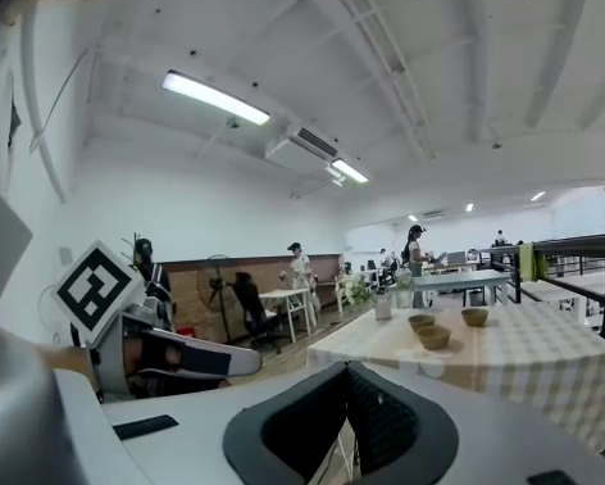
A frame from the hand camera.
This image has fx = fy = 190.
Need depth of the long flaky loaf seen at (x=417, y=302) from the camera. No long flaky loaf in this image.
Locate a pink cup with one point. Pink cup not visible.
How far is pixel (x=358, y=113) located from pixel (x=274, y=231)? 2.56 meters.
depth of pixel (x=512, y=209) 3.06 meters.
